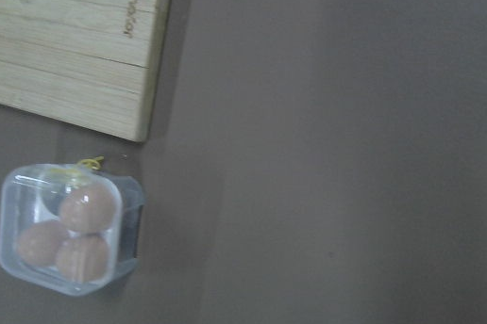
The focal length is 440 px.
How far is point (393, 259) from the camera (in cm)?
32.3
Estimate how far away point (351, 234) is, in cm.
33.2
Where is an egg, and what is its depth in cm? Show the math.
Position in the image: (81, 261)
Edges: (56, 259), (108, 259)
Size in the image = 108 - 56 = 52 px
True size ≈ 4.3 cm
Depth = focal length × true size / size in the image = 440 × 4.3 / 52 = 36.4 cm
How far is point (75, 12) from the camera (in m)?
0.38
